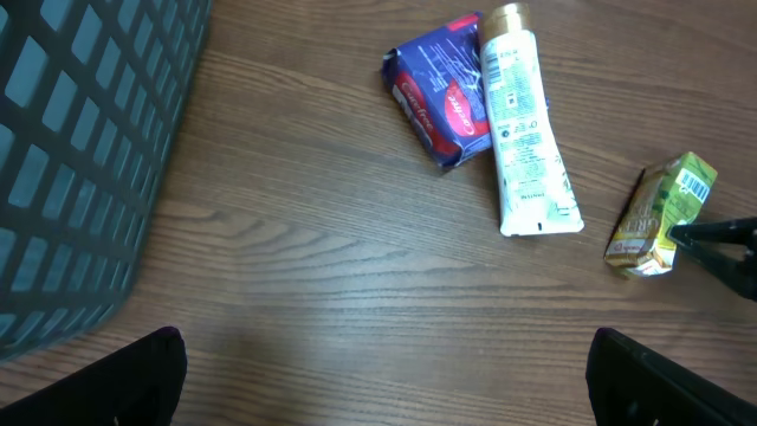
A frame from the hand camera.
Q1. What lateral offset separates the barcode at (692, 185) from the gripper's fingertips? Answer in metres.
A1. Right 0.317 m

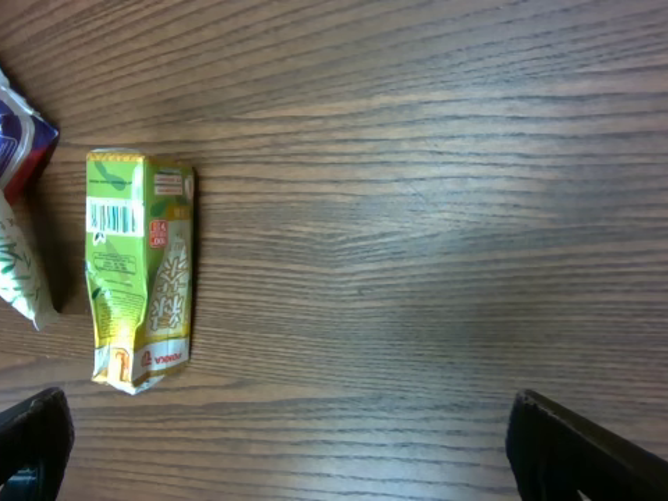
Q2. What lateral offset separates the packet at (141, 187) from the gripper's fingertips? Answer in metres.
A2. Left 0.077 m

